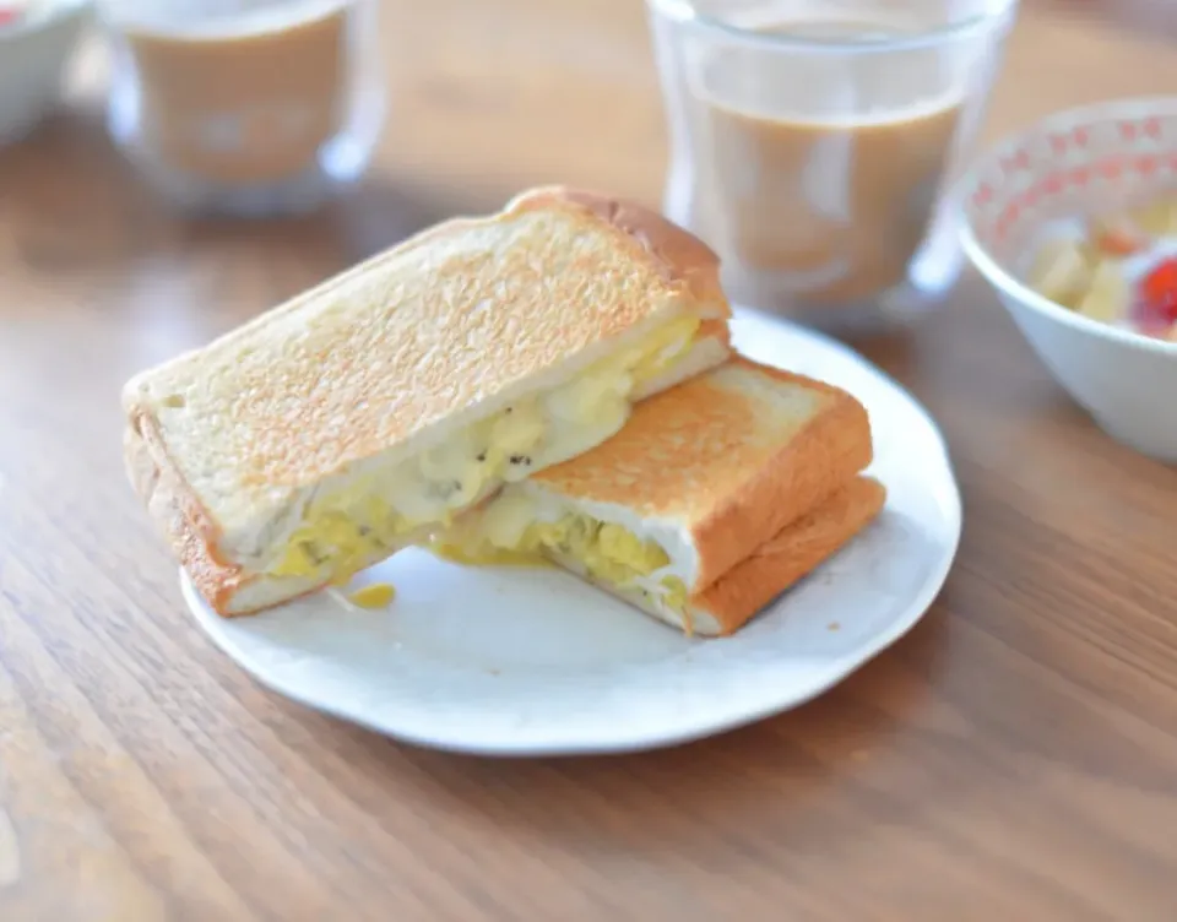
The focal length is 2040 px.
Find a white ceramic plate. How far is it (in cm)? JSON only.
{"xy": [598, 644], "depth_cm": 45.8}
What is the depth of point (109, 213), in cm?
65.4
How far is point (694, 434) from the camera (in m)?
0.48
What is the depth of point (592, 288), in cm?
49.9
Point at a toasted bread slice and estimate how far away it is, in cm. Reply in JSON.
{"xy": [417, 389], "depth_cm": 48.1}
